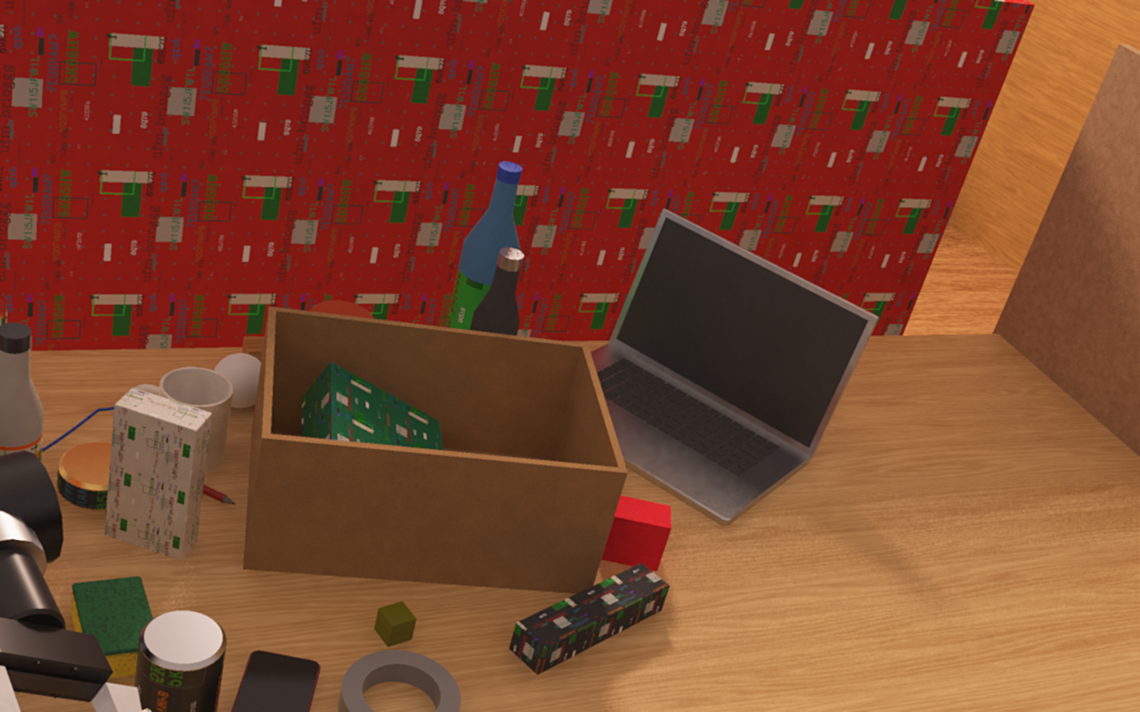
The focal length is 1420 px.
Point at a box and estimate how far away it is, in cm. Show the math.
Position in the image: (157, 473)
Edge pixels: (109, 468), (203, 479)
Apparent size = √((203 − 109)² + (479 − 468)²) = 95 px
Physical size ≈ 9.5 cm
Depth = focal length × physical size ÷ apparent size = 1420 × 9.5 ÷ 95 = 142.0 cm
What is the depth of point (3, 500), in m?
1.20
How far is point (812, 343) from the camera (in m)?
1.90
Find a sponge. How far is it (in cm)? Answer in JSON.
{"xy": [112, 618], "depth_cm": 133.5}
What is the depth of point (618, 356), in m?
2.03
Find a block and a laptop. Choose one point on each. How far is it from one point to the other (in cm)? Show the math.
Block: at (639, 533), depth ≈ 161.7 cm
Laptop: at (724, 369), depth ≈ 197.0 cm
Gap across the image ≈ 22.8 cm
Depth gap = 197.0 − 161.7 = 35.3 cm
Straight-line distance = √(gap across the image² + depth gap²) = √(22.8² + 35.3²) = 42.0 cm
